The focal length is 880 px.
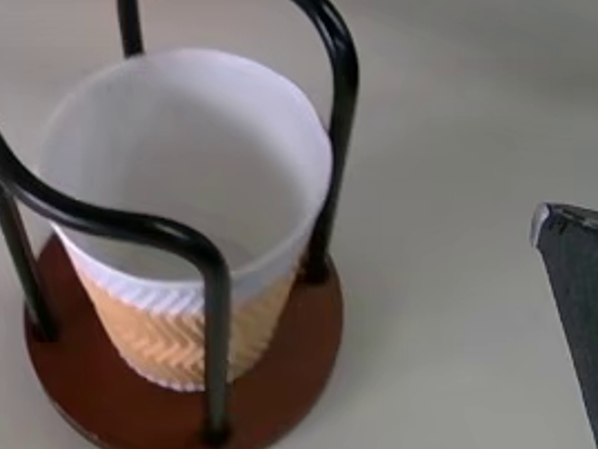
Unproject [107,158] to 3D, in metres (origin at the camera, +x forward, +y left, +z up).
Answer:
(0.221, 0.049, 0.017)

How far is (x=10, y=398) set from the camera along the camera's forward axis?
0.26 m

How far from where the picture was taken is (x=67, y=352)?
26.3 centimetres

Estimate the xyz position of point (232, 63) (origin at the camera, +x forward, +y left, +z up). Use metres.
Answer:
(0.220, 0.017, 0.041)

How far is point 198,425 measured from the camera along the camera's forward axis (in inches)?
10.09

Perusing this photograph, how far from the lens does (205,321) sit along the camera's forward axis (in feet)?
0.64

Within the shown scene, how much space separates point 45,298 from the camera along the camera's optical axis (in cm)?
25.3

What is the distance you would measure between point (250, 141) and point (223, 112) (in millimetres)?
10

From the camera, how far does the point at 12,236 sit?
0.724ft

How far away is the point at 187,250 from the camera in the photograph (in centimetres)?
16.9

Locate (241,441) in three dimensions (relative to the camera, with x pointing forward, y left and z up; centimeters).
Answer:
(25.7, 1.7, -6.2)

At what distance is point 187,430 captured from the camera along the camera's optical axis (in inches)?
10.07

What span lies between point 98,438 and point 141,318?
6.0 cm

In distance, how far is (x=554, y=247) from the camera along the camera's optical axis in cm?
10.4
